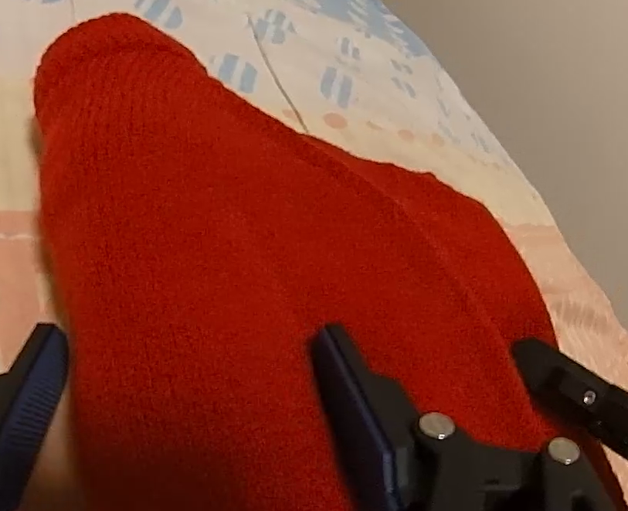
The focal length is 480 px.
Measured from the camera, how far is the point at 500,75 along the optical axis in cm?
130.2

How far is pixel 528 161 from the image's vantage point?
1274mm

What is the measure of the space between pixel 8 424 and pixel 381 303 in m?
0.104

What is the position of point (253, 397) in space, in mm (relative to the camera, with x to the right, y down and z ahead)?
(-11, 27, 88)

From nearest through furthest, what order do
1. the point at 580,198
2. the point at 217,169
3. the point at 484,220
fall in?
the point at 217,169 < the point at 484,220 < the point at 580,198

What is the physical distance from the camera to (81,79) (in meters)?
0.120

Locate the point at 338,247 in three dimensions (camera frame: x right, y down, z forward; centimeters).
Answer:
(0.8, -0.2, 14.4)

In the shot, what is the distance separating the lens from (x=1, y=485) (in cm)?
5.9

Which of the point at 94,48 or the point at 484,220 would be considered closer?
the point at 94,48

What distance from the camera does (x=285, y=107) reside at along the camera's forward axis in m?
0.245

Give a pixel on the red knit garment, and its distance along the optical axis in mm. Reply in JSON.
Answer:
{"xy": [236, 271], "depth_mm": 106}

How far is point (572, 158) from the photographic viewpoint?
3.835 ft

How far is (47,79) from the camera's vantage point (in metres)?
0.123

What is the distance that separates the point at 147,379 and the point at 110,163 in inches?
2.20

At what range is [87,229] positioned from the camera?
10.1cm

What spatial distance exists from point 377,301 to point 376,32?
41.1 cm

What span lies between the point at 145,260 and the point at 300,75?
0.213 metres

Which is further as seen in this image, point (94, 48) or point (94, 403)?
point (94, 48)
